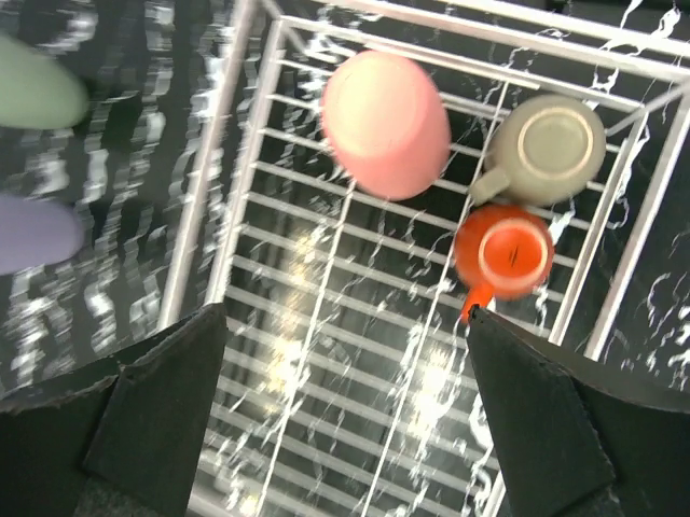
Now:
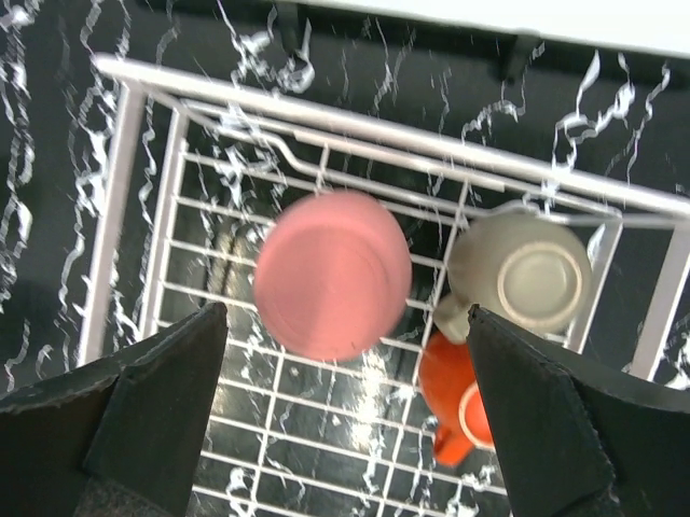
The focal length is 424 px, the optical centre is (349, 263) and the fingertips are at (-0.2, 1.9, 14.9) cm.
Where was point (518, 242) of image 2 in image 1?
[538, 108]
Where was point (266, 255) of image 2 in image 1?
[333, 82]
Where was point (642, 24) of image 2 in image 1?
out of view
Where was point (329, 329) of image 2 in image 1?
[374, 129]
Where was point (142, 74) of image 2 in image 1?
out of view
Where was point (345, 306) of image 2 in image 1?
[386, 112]
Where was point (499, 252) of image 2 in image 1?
[522, 119]
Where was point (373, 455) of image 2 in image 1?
[410, 340]
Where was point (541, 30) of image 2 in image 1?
out of view
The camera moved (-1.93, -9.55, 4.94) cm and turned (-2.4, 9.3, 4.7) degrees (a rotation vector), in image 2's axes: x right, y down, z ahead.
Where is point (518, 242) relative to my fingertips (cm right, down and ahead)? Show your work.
Same point in image 1: (538, 108)
Lens distortion: small
Corrected for the turn = (538, 108) rotated by (2.4, -9.3, -4.7) degrees = (450, 85)
Parallax in y = 85 - 242 = -157 px
Pixels from centre = 85 - 263 = -178 px
Depth = (focal length · move down - pixels from centre · move ahead) / parallax = (424 · (-9.55) - (-178) · 4.94) / (-157) = (-4049.2 - (-879.32)) / (-157) = -3169.88 / (-157) = 20.2 cm
Right of the camera = (x - centre x) · depth / focal length = (518 - 349) · 20.2 / 424 = 8.1 cm
Down from the camera = (y - centre y) · depth / focal length = (242 - 263) · 20.2 / 424 = -1.0 cm
Offset = (right, down, depth) - fingertips = (8.1, -1.0, 20.2) - (-0.2, 1.9, 14.9) = (8.3, -2.9, 5.3) cm
Between the fingers? no
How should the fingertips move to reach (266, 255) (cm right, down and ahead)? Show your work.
Same point in image 1: (333, 82)
Lens distortion: small
Corrected for the turn = (333, 82) rotated by (2.4, -9.3, -4.7) degrees = (246, 61)
Parallax in y = 61 - 255 = -194 px
Pixels from centre = 61 - 263 = -202 px
Depth = (focal length · move down - pixels from centre · move ahead) / parallax = (424 · (-9.55) - (-202) · 4.94) / (-194) = (-4049.2 - (-997.88)) / (-194) = -3051.32 / (-194) = 15.7 cm
Right of the camera = (x - centre x) · depth / focal length = (266 - 349) · 15.7 / 424 = -3.1 cm
Down from the camera = (y - centre y) · depth / focal length = (255 - 263) · 15.7 / 424 = -0.3 cm
Offset = (right, down, depth) - fingertips = (-3.1, -0.3, 15.7) - (-0.2, 1.9, 14.9) = (-2.9, -2.2, 0.8) cm
Between the fingers? no
